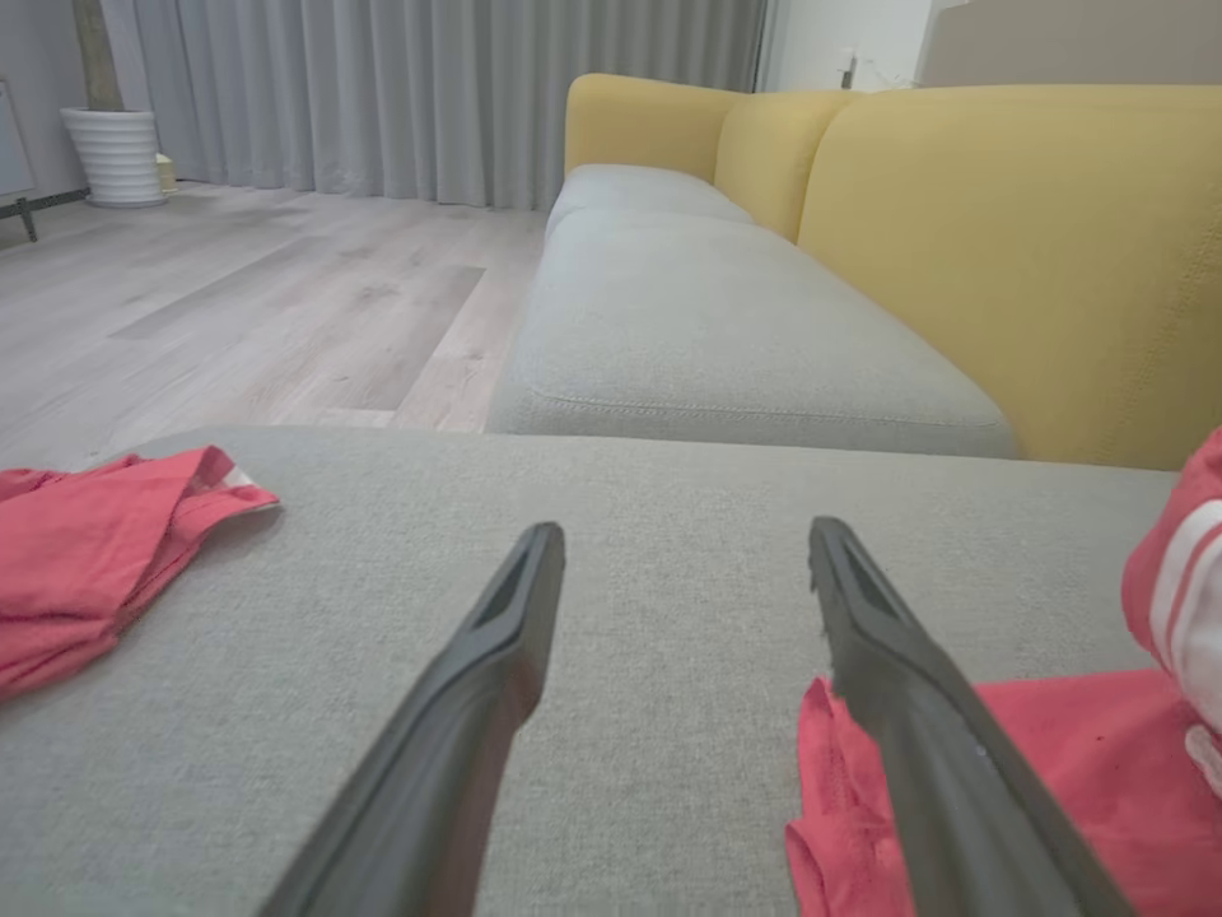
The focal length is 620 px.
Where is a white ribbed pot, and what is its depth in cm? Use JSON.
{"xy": [113, 135], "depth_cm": 238.1}
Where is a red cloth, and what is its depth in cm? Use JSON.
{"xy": [23, 562], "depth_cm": 22.6}
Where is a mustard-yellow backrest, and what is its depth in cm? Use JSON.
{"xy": [1148, 246], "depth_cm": 57.5}
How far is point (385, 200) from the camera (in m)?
3.25
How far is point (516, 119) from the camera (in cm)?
323.7
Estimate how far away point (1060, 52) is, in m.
1.11
